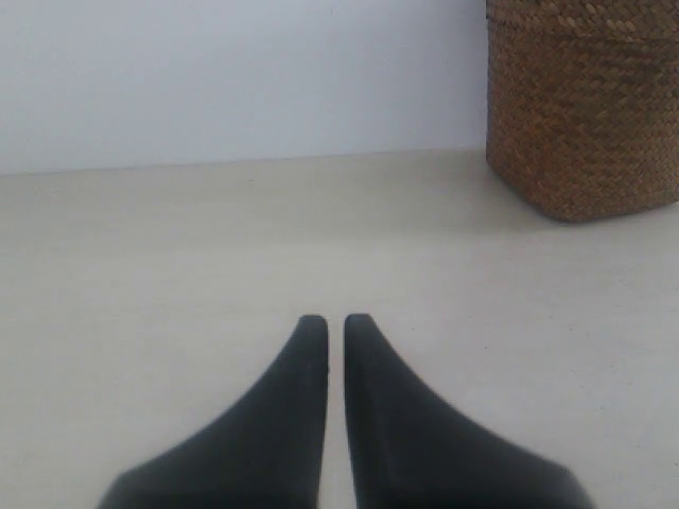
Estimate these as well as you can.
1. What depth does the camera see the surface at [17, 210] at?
Depth: 23.5 inches.
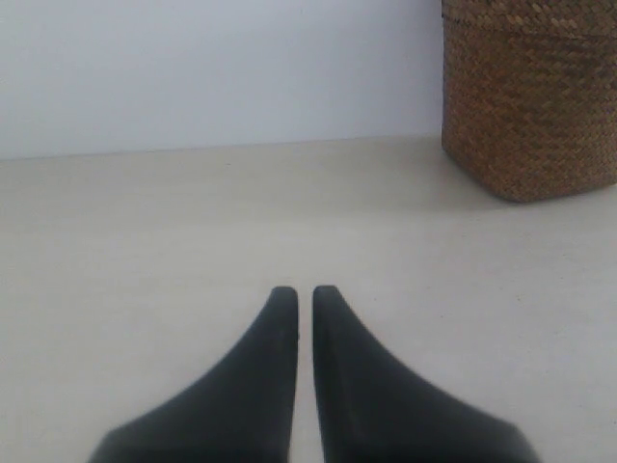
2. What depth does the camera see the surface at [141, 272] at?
Depth: 17.6 inches.
